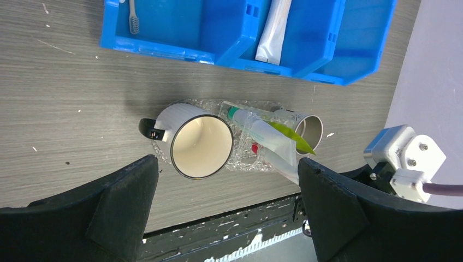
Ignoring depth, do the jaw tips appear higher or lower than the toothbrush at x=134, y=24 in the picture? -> lower
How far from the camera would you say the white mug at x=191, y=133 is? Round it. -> about 0.40 meters
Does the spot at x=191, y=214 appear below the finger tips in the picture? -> yes
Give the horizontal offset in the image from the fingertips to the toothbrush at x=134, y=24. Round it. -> left by 0.12 meters
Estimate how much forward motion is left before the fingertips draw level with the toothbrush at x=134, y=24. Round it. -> about 0.22 meters
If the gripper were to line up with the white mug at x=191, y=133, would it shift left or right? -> left
